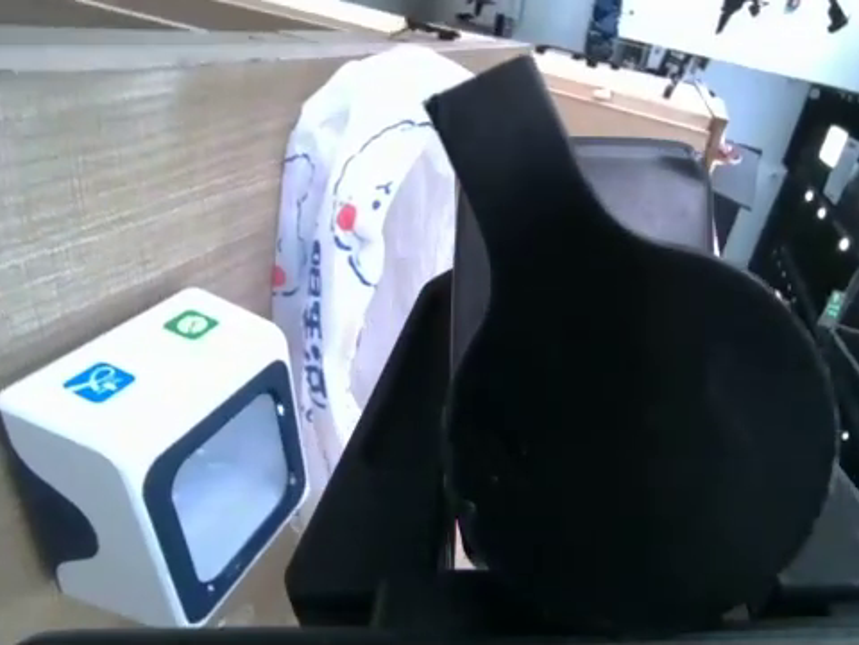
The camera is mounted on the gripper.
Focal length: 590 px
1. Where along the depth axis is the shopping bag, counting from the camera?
30.1 centimetres
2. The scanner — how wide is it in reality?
9.8 centimetres
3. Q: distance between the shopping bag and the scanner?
14.3 centimetres
